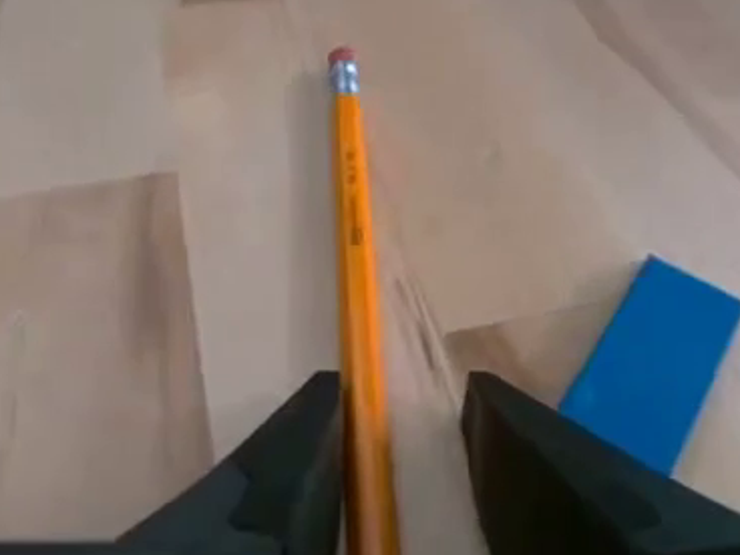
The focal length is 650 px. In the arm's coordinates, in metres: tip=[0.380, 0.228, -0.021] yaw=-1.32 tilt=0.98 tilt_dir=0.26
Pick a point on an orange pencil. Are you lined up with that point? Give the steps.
Orange pencil: at (356, 306)
Going straight down, the gripper lands at: (414, 396)
Gap right in the picture: about -0.010 m
Gap up in the picture: about 0.010 m
Picture right, in the arm's axes = (cos(yaw), sin(yaw)) = (cos(-1.32), sin(-1.32)) = (0.248, -0.969)
Picture up, in the arm's axes = (-sin(yaw), cos(yaw)) = (0.969, 0.248)
Move = gap right * picture right + gap up * picture up = -0.010 * (0.248, -0.969) + 0.010 * (0.969, 0.248) = (0.007, 0.012) m
Target = tip + move = (0.380, 0.228) + (0.007, 0.012) = (0.387, 0.240) m
Length of the move = sqrt(0.007^2 + 0.012^2) = 0.014 m
Lined up (within 0.02 m)? 0.014 < 0.02, so yes
